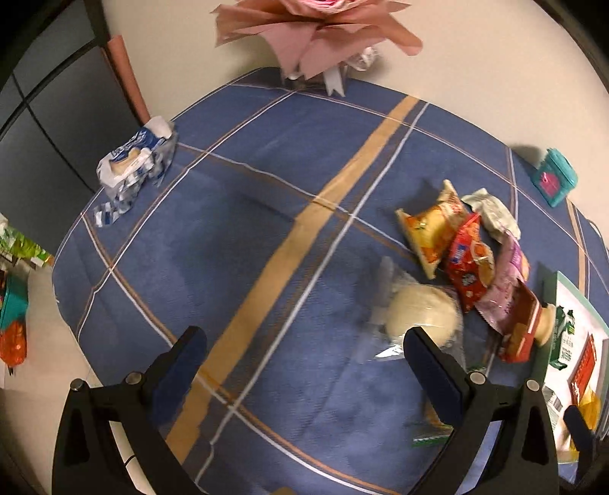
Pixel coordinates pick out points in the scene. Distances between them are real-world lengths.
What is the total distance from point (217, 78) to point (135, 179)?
1.860ft

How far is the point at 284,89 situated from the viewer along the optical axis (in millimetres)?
381

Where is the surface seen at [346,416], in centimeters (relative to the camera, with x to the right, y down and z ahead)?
(3.5, 12.5, 15.7)

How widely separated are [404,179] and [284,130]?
18.8 cm

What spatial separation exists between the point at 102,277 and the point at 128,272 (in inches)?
2.13

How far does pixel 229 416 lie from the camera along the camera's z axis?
0.158m

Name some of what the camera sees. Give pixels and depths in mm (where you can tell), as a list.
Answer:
- orange chip bag [432,232]: 184 mm
- red bag [467,267]: 166 mm
- pink bouquet [316,34]
- blue-white wrapper [133,164]
- pink packet [506,289]
- clear-wrapped pale bun [422,316]

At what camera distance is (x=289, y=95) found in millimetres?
366

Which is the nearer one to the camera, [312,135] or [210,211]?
[210,211]

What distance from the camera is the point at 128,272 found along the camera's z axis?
0.224 m

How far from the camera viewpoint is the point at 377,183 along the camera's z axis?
25.5 centimetres

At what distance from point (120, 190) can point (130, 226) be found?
0.054 m

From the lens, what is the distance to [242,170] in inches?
10.84

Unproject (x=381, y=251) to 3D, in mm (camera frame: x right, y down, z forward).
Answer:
(76, -10, 217)

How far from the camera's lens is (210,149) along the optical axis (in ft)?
0.998

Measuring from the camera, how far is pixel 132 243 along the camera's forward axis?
0.242 meters

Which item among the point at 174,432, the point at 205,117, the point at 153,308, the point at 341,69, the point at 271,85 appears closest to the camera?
the point at 174,432

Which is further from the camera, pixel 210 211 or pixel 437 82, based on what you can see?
pixel 437 82
